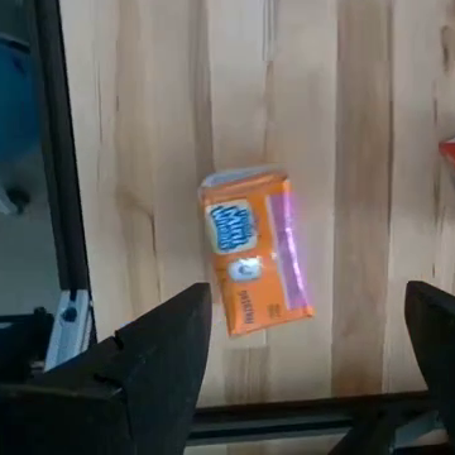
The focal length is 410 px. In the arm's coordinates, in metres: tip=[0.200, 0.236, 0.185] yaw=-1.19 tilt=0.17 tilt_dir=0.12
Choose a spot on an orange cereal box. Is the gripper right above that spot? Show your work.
Orange cereal box: pixel (245, 197)
Where the gripper would land: (290, 236)
Offset right in the image ≈ -0.019 m
Offset up in the image ≈ 0.017 m
Image right, in the arm's axes = (cos(yaw), sin(yaw)) = (cos(-1.19), sin(-1.19)) = (0.372, -0.928)
Image up, in the arm's axes = (-sin(yaw), cos(yaw)) = (0.928, 0.372)
Move = offset right × image right + offset up × image up = -0.019 × (0.372, -0.928) + 0.017 × (0.928, 0.372) = (0.009, 0.024) m
New position = tip + move = (0.200, 0.236) + (0.009, 0.024) = (0.209, 0.260) m
Length of the move = √(0.009² + 0.024²) = 0.026 m
Lined up (within 0.02 m)? 0.026 ≥ 0.02, so no
